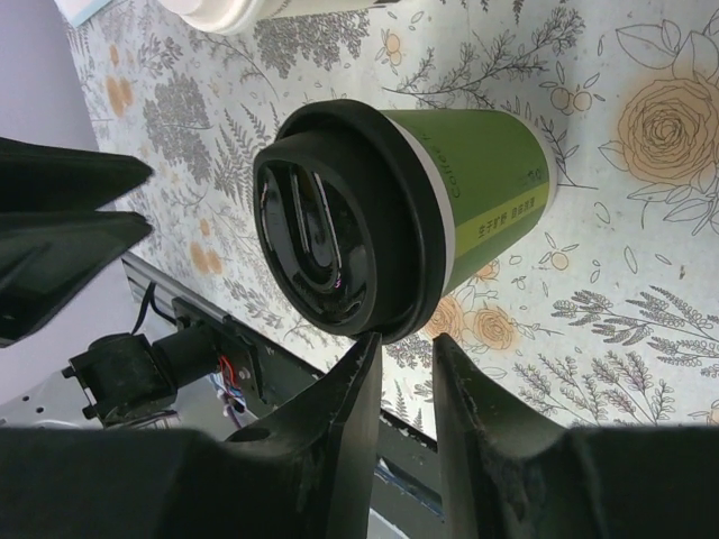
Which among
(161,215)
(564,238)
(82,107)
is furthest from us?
(82,107)

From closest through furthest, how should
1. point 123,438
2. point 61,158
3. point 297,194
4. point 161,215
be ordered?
1. point 123,438
2. point 297,194
3. point 61,158
4. point 161,215

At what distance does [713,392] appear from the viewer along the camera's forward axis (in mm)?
197

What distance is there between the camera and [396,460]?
16.03 inches

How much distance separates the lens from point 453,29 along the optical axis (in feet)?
0.785

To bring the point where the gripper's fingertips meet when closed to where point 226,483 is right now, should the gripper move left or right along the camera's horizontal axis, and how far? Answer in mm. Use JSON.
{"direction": "left", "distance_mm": 25}

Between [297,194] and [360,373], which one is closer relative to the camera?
[360,373]

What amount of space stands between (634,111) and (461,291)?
13.9cm

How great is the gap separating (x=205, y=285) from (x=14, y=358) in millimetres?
369

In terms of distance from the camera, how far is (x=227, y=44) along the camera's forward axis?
1.291 ft

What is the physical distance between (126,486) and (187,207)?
558mm

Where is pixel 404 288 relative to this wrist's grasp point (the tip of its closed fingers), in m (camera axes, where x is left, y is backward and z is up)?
(0.000, -0.004, 0.014)

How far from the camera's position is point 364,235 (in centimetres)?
14.3

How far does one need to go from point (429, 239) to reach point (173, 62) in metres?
0.422

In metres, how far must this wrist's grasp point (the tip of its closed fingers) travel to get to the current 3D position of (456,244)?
0.035

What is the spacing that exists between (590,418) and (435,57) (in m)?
0.209

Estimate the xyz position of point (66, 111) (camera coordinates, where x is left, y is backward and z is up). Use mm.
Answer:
(403, -715, 219)

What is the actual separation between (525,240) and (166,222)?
494 mm

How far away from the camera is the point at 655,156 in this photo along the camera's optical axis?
7.36 inches

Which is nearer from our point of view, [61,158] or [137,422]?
[61,158]

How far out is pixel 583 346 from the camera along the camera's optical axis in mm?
240

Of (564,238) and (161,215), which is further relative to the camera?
(161,215)

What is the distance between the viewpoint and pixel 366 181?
0.472 feet

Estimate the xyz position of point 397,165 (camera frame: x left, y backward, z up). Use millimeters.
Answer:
(-11, -144, 31)

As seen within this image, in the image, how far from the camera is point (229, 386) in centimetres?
62.7

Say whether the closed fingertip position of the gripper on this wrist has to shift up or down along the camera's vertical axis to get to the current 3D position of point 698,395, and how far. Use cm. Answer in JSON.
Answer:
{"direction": "down", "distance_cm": 3.7}

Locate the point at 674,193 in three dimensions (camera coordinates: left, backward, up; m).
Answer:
(-0.129, -0.186, 0.031)
